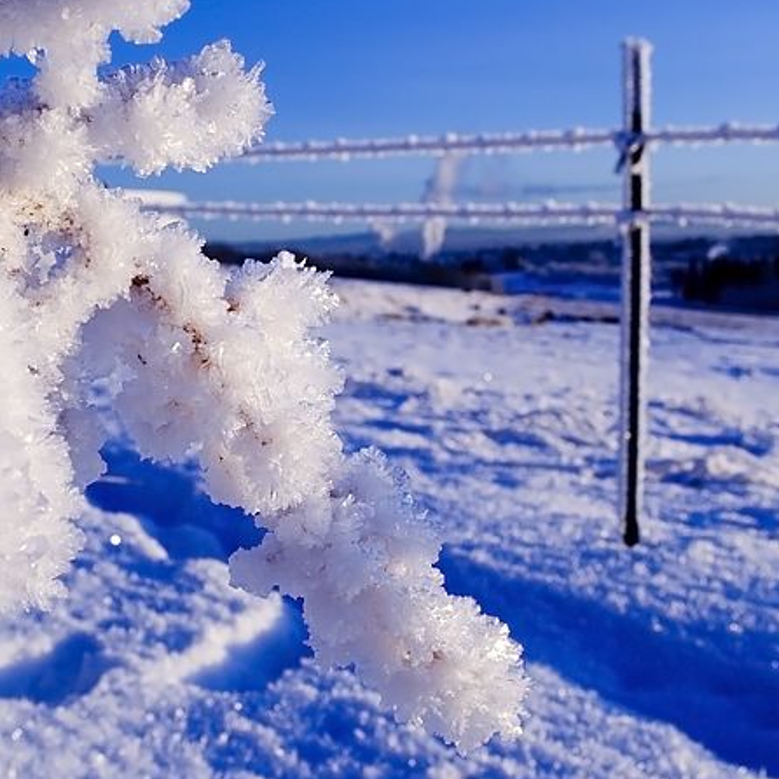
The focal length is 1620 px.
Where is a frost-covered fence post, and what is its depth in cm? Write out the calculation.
Pixel: (634, 282)
Edges: (631, 544), (634, 37)
Apparent span = sqrt((634 - 631)^2 + (544 - 37)^2) = 507 px
Actual span ≈ 128.0 cm
Distance from the camera = focal length * actual span / apparent span = 1620 * 128.0 / 507 = 409.0 cm
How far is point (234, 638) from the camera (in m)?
3.224
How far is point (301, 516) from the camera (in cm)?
184.4
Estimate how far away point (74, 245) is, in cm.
180.9
